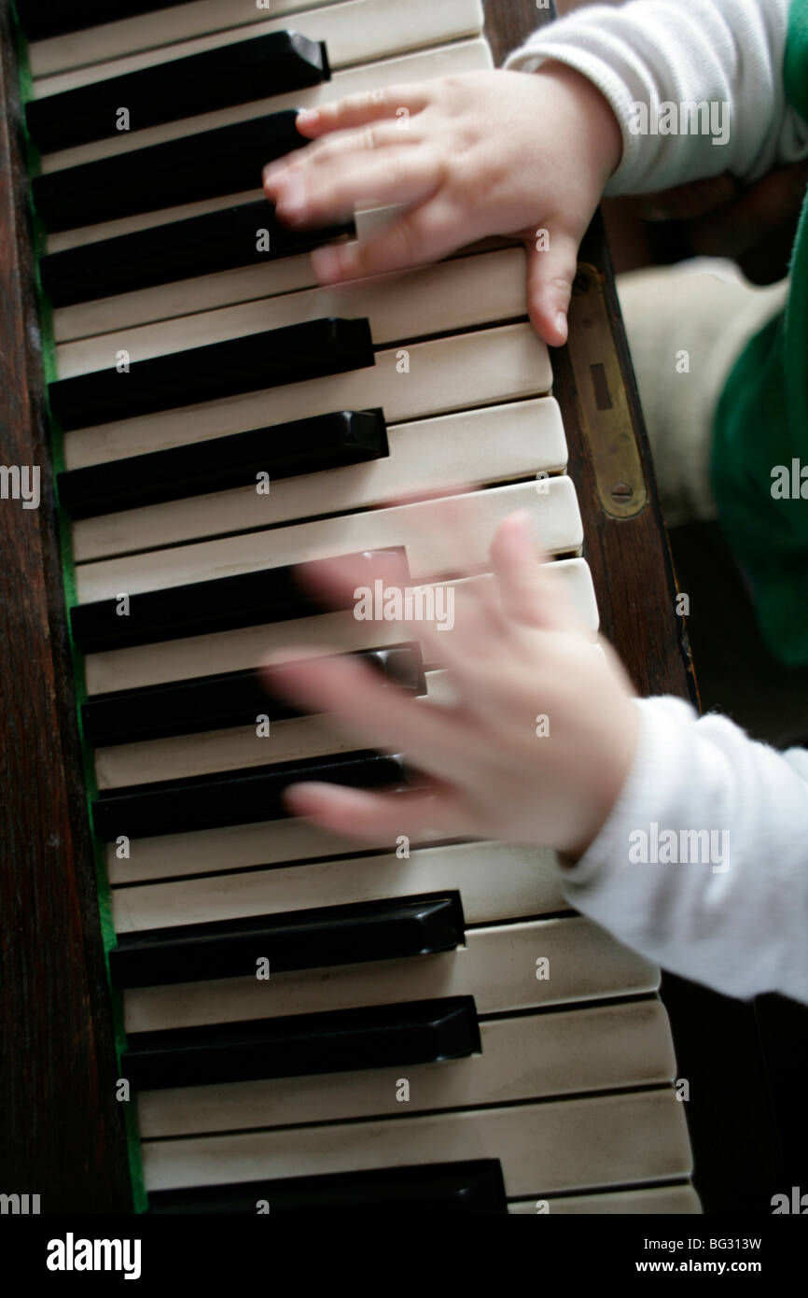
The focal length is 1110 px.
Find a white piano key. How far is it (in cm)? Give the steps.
Pixel: (454, 1135)
Edge pixels: (143, 1159), (684, 1135)
Size in pixels = √((684 − 143)² + (1159 − 1135)²) = 542 px
Actual size ≈ 14.5 cm
Depth = focal length × actual size / size in pixels = 1110 × 14.5 / 542 = 29.7 cm
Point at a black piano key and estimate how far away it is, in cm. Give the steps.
Pixel: (352, 1192)
Edge pixels: (149, 1202), (502, 1187)
Size in pixels = √((502 − 149)² + (1202 − 1187)²) = 353 px
Actual size ≈ 9.4 cm
Depth = focal length × actual size / size in pixels = 1110 × 9.4 / 353 = 29.6 cm
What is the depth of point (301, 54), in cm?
31.0
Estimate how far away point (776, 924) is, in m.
0.292
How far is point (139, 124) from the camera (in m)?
0.323
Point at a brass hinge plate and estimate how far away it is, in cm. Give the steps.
Pixel: (605, 400)
Edge pixels: (578, 265), (625, 516)
Size in pixels = √((625 − 578)² + (516 − 265)²) = 255 px
Actual size ≈ 7.2 cm
Depth = focal length × actual size / size in pixels = 1110 × 7.2 / 255 = 31.3 cm
